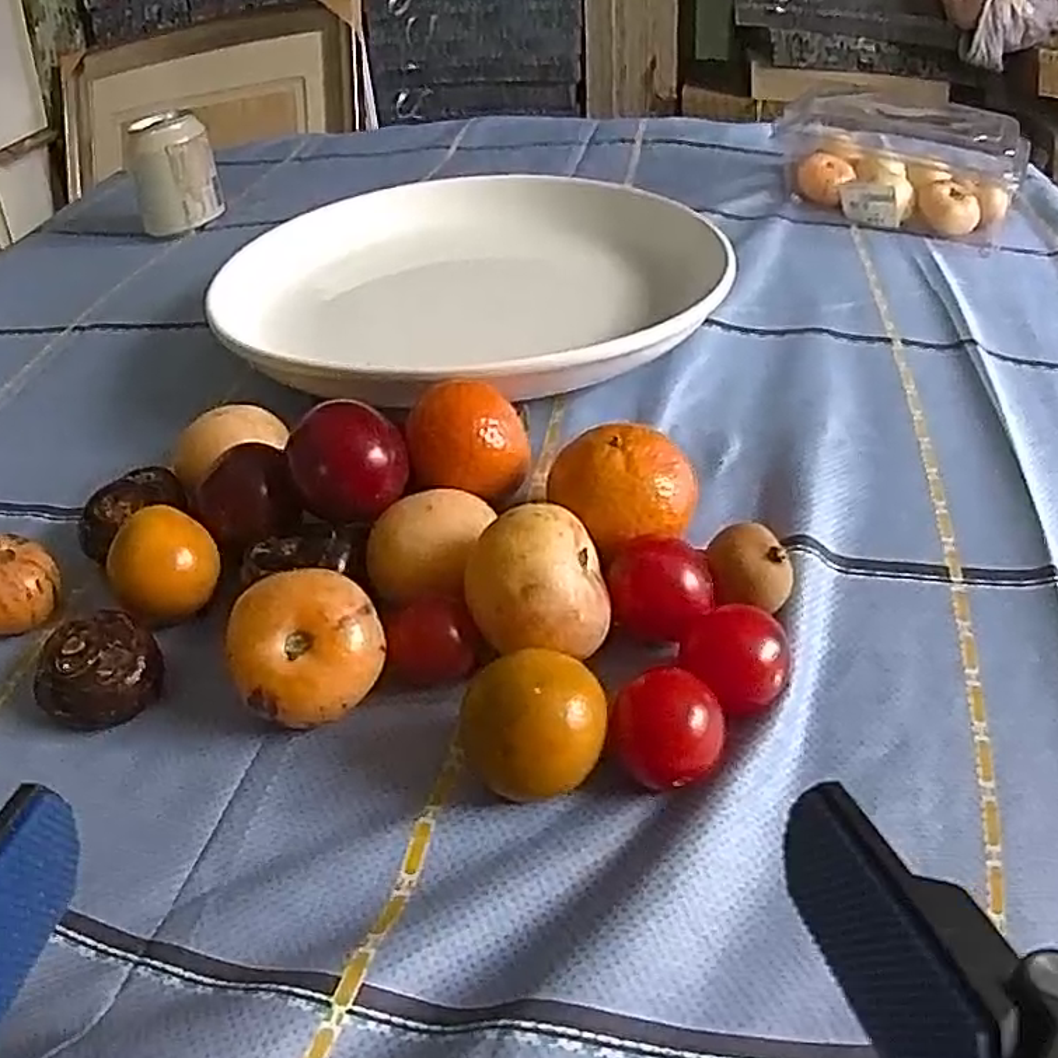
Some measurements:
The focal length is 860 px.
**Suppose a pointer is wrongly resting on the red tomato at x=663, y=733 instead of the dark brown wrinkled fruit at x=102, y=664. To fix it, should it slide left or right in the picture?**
Left

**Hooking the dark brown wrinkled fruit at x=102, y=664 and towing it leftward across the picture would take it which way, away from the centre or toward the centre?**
Away from the centre

